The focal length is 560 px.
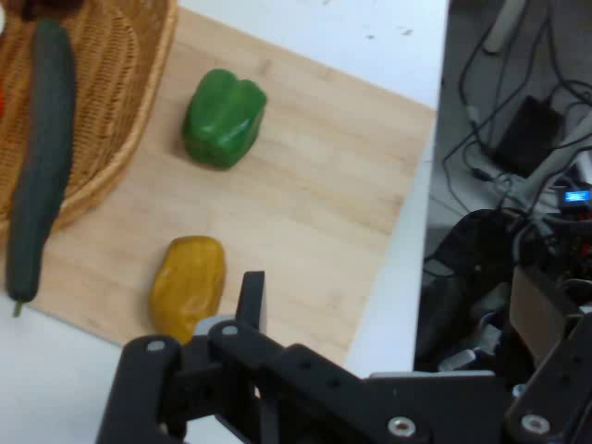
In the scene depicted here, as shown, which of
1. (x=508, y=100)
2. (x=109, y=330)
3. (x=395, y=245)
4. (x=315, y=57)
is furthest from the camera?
(x=508, y=100)

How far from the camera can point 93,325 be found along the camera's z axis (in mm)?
467

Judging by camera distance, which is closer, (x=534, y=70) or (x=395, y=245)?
(x=395, y=245)

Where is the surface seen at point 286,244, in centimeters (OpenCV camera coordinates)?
(-1.0, 2.2, 52.0)

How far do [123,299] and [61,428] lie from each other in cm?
10.9

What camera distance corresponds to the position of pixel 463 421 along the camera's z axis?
0.104 meters

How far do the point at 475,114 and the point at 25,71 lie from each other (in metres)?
1.430

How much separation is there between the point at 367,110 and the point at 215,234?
214 millimetres

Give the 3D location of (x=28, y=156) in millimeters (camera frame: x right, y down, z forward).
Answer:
(-196, -47, 413)

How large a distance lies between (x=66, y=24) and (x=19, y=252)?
1.044 feet

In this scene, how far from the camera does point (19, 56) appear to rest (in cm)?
55.8

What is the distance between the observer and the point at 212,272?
45.1 cm

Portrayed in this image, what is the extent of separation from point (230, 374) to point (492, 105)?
5.792 feet

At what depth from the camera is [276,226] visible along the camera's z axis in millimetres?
527

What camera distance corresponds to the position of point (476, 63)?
1803 mm

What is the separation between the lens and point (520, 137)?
166.3cm

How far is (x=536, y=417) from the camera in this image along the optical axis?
9.7 centimetres

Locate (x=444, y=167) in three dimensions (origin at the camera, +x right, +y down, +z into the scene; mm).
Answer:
(430, -156, 1633)

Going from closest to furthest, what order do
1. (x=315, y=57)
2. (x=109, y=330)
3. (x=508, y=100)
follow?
(x=109, y=330) < (x=315, y=57) < (x=508, y=100)

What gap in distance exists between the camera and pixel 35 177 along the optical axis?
1.308ft

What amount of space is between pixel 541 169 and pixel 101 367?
1322 millimetres

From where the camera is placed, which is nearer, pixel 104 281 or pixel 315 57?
pixel 104 281
